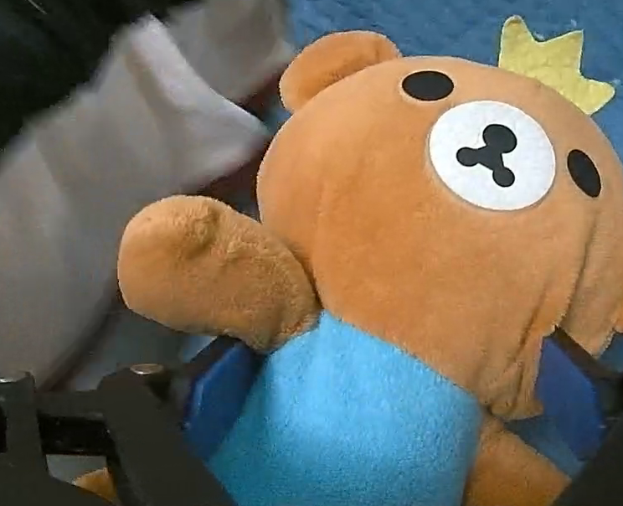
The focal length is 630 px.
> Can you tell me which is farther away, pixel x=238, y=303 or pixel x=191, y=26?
Pixel x=191, y=26
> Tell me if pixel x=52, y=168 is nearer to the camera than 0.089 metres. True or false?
False
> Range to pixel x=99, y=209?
About 0.227 metres
